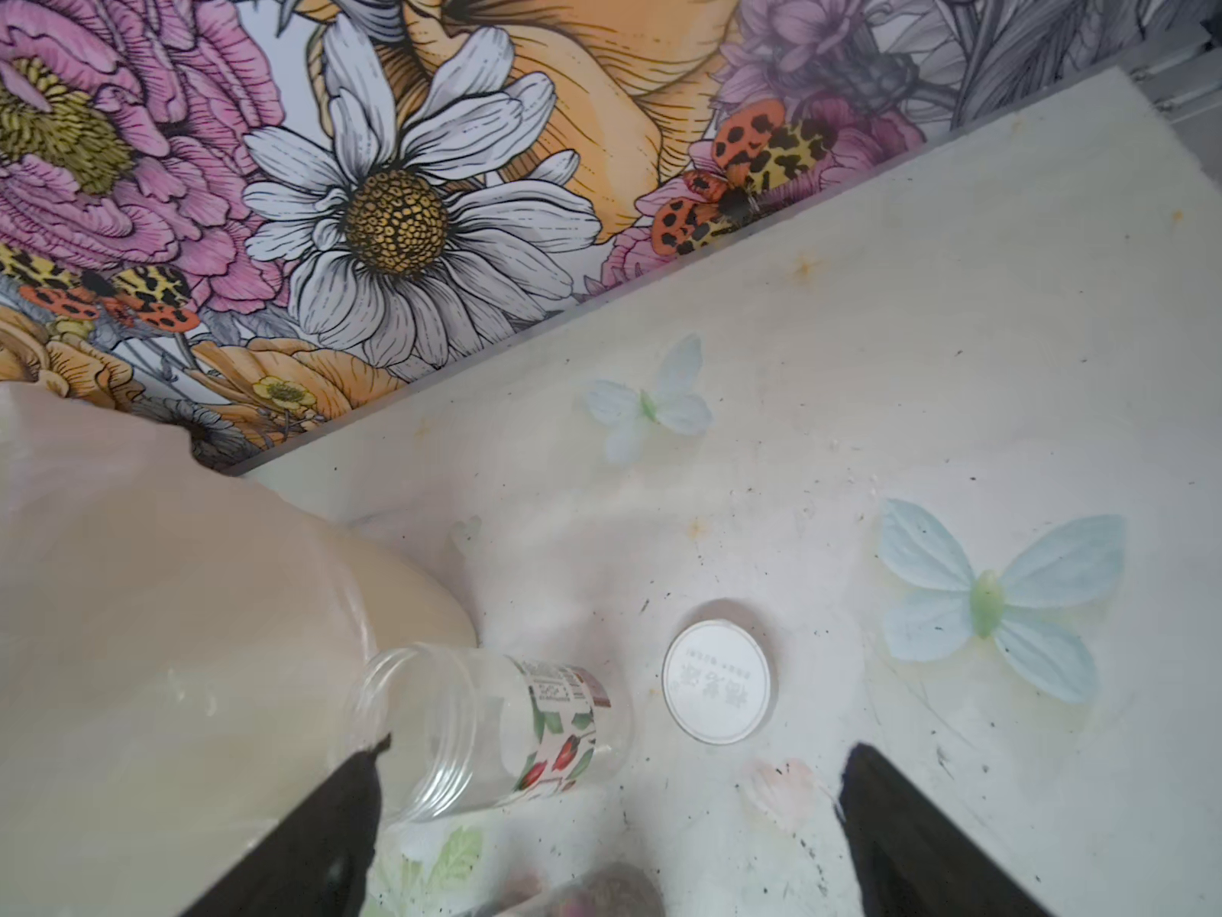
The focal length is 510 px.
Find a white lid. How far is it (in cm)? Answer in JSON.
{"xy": [714, 673], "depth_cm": 30.2}
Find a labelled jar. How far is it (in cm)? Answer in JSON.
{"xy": [500, 727], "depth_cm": 22.2}
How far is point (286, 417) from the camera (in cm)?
64.5
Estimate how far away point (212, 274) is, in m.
0.46
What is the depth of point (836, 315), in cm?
36.0
